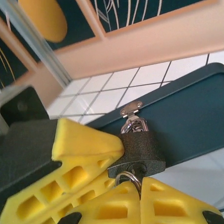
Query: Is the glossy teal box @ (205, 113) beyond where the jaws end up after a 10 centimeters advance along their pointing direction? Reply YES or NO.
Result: NO
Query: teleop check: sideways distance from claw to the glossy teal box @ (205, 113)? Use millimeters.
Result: right 44 millimeters
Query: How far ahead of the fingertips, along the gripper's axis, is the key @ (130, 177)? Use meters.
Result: about 0.006 meters
